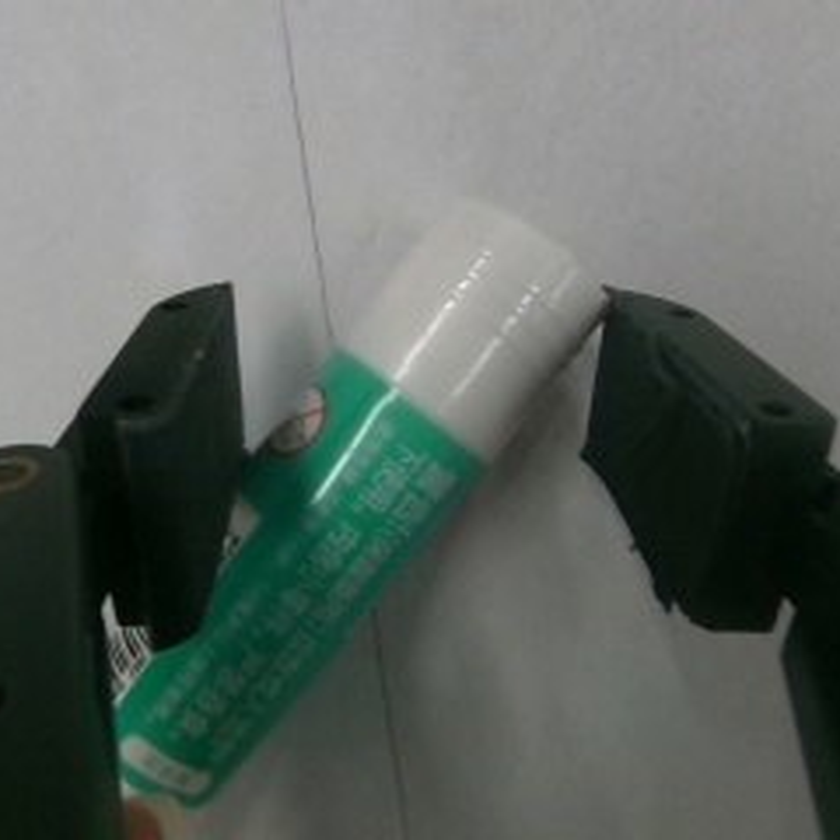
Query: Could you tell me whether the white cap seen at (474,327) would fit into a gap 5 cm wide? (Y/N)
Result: Y.
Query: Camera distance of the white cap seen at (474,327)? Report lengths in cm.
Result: 8.9 cm.
